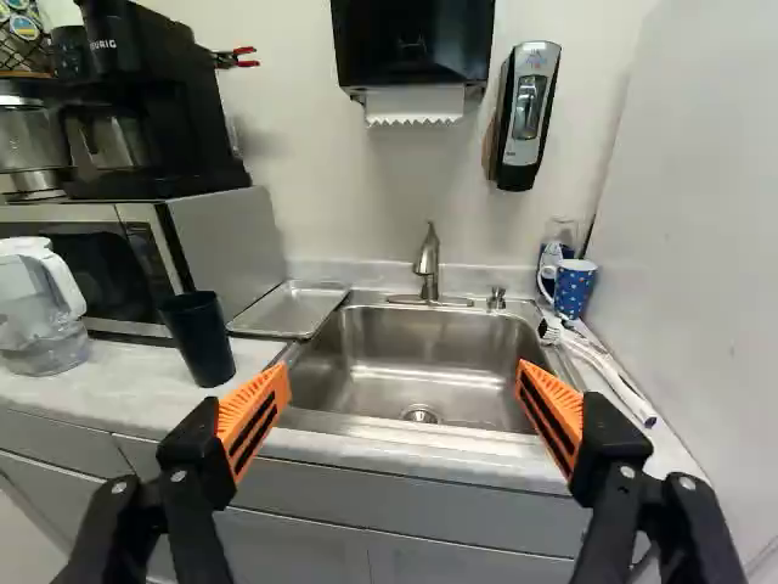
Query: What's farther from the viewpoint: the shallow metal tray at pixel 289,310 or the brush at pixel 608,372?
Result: The shallow metal tray
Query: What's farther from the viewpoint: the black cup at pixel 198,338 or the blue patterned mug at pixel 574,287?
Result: The blue patterned mug
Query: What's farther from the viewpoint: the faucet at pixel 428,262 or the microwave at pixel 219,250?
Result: The faucet
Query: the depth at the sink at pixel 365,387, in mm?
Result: 843 mm
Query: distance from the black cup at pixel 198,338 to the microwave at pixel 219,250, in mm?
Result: 262 mm
